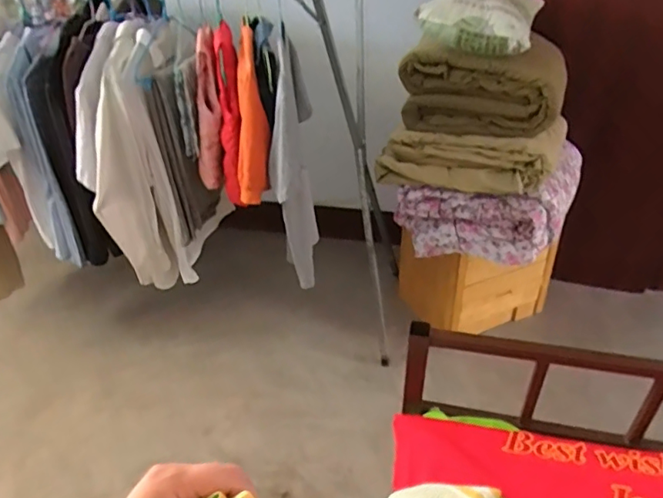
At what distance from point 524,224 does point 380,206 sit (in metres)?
0.715

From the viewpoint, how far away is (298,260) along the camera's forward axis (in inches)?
63.67

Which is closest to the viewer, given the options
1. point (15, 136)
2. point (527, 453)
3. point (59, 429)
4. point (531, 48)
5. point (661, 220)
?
point (527, 453)

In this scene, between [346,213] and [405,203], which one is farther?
[346,213]

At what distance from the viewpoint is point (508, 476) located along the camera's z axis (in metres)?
1.027

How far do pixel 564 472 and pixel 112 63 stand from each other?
4.476ft

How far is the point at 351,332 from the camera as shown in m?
2.217

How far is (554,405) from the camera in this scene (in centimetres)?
184.0

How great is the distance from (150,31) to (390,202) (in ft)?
3.789

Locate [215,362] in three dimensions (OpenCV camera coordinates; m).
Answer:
(-0.421, 0.414, 1.979)

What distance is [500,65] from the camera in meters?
1.477

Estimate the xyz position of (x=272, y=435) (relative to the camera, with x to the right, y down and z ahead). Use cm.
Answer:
(-19.7, 62.1, 180.6)

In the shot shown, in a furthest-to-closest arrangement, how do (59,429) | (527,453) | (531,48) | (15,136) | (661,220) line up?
(661,220) > (59,429) > (15,136) > (531,48) > (527,453)

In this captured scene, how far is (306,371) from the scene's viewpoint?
78.33 inches

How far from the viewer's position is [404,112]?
168.5cm

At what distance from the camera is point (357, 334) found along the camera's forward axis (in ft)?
7.253

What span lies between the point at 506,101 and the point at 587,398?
3.343 feet

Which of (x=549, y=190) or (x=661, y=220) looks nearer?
(x=549, y=190)

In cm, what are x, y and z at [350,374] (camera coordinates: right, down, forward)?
(7.2, 46.6, 202.2)

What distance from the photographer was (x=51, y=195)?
5.505 ft

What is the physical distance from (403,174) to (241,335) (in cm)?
89.5

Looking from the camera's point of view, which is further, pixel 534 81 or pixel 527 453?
pixel 534 81

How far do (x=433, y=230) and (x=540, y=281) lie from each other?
626mm
